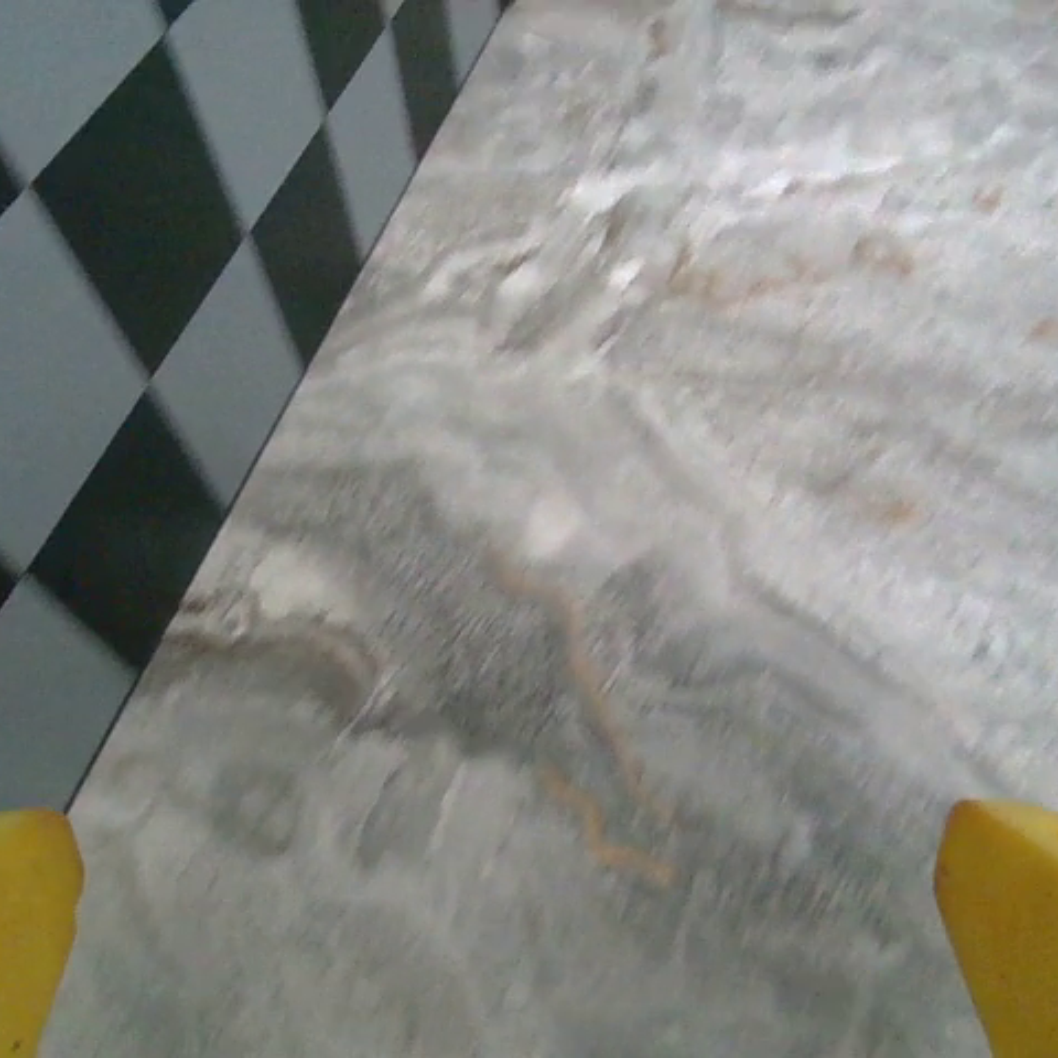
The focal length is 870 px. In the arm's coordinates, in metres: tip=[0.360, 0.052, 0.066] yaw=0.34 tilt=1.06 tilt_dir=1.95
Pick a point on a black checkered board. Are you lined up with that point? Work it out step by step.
Black checkered board: pixel (78, 225)
Going straight down, the gripper lands at: (527, 941)
Offset right in the image ≈ -0.062 m
Offset up in the image ≈ 0.087 m
Image right, in the arm's axes = (cos(yaw), sin(yaw)) = (cos(0.34), sin(0.34)) = (0.943, 0.333)
Image up, in the arm's axes = (-sin(yaw), cos(yaw)) = (-0.333, 0.943)
Move = offset right * image right + offset up * image up = -0.062 * (0.943, 0.333) + 0.087 * (-0.333, 0.943) = (-0.087, 0.061) m
Target = tip + move = (0.360, 0.052) + (-0.087, 0.061) = (0.273, 0.113) m
Distance to move = sqrt((-0.087)^2 + 0.061^2) = 0.106 m
Lined up (within 0.02 m)? 0.106 >= 0.02, so no
